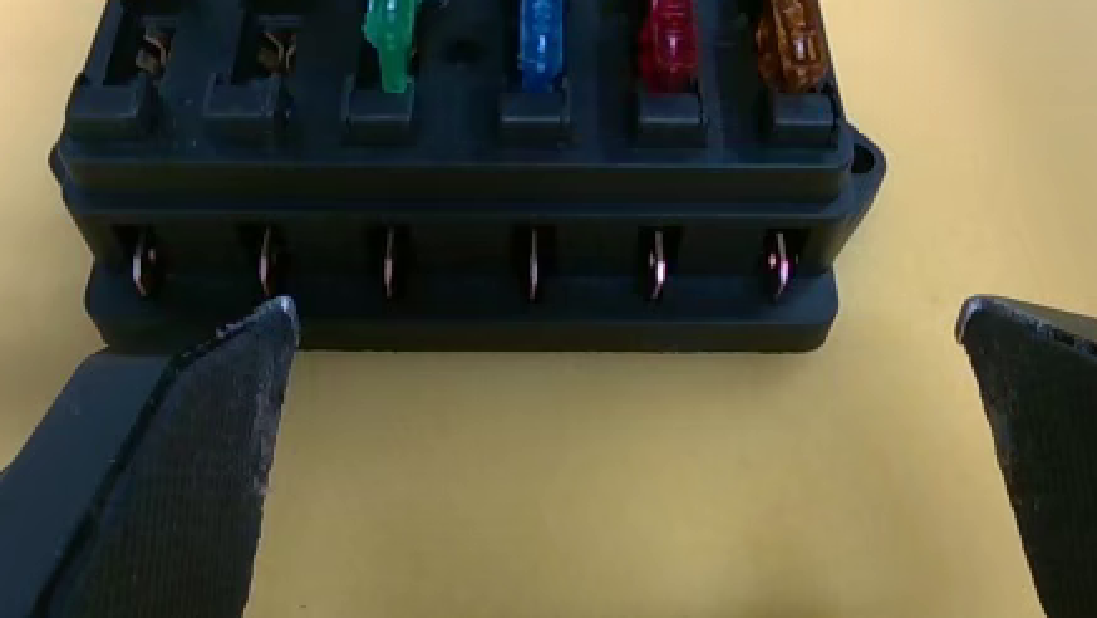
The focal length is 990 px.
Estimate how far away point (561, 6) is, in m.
0.12
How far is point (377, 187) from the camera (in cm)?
11.3
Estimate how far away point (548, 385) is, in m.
0.12
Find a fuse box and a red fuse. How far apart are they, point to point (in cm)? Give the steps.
Fuse box: at (568, 172), depth ≈ 11.1 cm
Red fuse: at (668, 46), depth ≈ 11.2 cm
Gap across the image ≈ 1.8 cm
Depth gap = 11.2 − 11.1 = 0.1 cm
Total distance = √(gap across the image² + depth gap²) = √(1.8² + 0.1²) = 1.8 cm
